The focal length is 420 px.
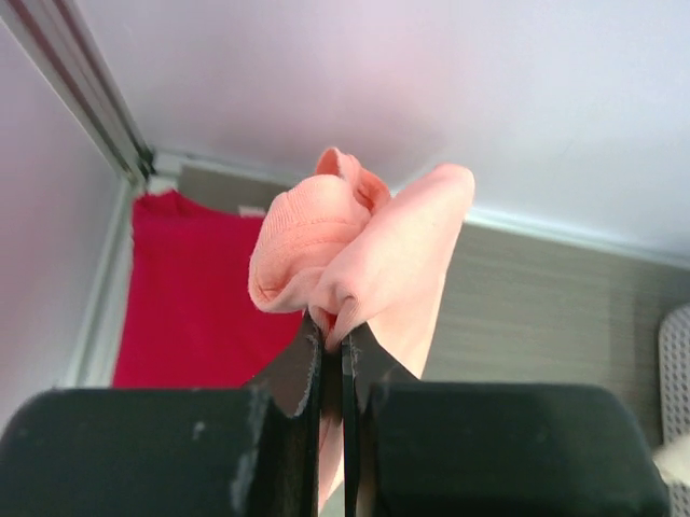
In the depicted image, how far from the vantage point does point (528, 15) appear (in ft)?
0.765

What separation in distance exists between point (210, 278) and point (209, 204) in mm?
84

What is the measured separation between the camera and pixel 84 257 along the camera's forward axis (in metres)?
0.380

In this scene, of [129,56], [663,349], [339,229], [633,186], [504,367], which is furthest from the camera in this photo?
[663,349]

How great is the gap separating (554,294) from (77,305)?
0.499m

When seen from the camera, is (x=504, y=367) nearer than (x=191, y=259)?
No

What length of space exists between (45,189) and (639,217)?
1.844ft

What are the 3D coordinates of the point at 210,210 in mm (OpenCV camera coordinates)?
(-135, -50, 422)

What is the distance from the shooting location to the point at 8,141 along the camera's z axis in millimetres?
256

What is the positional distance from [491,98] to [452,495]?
32.3 cm

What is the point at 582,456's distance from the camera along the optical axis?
0.101 ft

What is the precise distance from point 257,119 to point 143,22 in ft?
0.373

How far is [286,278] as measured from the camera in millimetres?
147

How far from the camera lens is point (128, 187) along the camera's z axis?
0.447 metres

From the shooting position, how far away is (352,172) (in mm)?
170

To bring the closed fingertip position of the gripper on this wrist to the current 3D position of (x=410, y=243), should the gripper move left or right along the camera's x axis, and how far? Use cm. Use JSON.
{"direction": "right", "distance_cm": 2.8}

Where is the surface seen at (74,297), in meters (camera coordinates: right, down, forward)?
(-0.241, 0.033, 0.372)

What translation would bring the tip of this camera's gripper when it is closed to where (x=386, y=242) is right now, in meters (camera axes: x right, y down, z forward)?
(0.018, -0.025, 0.004)

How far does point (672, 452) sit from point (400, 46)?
443 mm

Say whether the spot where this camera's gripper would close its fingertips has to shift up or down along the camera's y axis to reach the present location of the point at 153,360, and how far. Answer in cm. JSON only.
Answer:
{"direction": "down", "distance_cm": 6.8}

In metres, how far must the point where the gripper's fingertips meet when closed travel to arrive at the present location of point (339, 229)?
0.030

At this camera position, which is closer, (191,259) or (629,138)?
(629,138)

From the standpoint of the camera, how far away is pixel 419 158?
1.314ft

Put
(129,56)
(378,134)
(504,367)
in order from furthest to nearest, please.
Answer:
1. (504,367)
2. (378,134)
3. (129,56)

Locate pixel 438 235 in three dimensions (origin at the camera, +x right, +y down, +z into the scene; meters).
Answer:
(0.039, -0.011, 0.177)

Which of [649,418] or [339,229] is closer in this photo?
[339,229]

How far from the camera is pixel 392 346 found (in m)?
0.166
